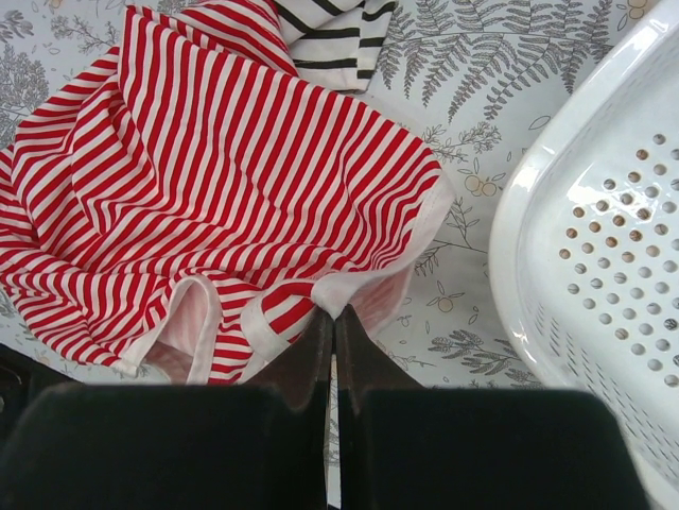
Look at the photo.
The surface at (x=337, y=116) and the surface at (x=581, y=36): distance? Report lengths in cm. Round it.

14

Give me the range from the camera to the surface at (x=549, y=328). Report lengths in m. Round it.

0.20

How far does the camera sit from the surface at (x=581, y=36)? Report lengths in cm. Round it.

23

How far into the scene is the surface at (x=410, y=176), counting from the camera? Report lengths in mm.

224

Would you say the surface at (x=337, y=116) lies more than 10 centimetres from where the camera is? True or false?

True.

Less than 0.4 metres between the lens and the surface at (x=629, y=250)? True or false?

True.

